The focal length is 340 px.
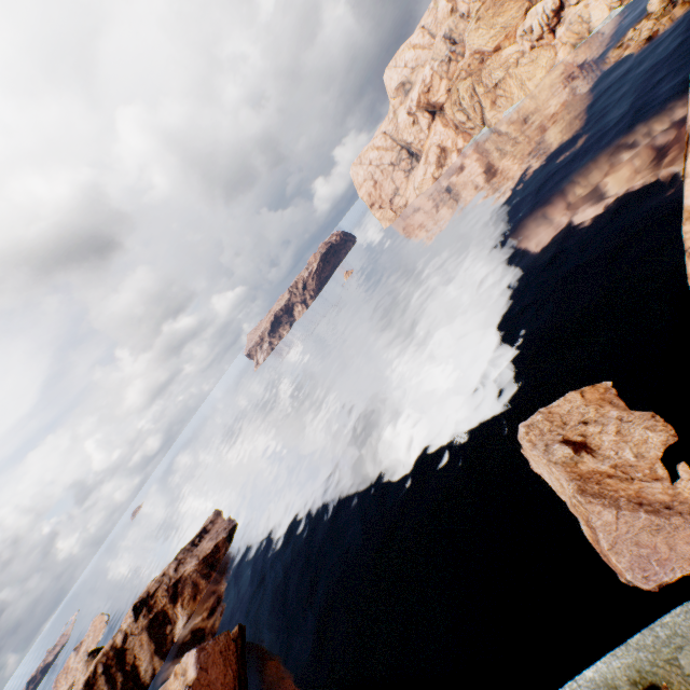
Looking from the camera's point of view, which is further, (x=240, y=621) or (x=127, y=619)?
(x=127, y=619)

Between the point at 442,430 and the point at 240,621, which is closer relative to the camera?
the point at 442,430

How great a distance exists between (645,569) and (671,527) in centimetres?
275

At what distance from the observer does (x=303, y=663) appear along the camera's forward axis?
35.8m

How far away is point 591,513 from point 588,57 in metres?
101

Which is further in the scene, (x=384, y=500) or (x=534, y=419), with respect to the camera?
(x=384, y=500)

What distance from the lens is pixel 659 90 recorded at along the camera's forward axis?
47.2 metres

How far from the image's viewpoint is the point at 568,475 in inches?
942

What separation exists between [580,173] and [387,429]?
154 ft

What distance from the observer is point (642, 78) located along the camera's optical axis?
52844 mm

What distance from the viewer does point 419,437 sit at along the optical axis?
4312 cm

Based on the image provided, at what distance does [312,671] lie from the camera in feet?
112

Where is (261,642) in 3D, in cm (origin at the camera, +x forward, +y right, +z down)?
(4372, -1059, 3764)

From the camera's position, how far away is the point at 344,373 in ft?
262

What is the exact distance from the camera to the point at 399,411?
50.7m

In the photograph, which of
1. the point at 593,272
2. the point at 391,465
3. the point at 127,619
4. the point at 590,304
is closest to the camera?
the point at 590,304

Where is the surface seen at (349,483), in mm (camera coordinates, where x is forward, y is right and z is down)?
(49562, 697, 19902)

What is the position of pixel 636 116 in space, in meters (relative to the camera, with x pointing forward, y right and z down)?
(47.62, 40.26, -31.48)

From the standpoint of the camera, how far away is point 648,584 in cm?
1873

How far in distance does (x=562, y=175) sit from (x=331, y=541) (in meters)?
64.3

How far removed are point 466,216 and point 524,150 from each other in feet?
56.6

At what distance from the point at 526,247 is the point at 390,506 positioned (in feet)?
132

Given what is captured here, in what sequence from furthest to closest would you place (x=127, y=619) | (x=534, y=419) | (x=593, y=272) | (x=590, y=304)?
1. (x=127, y=619)
2. (x=593, y=272)
3. (x=590, y=304)
4. (x=534, y=419)
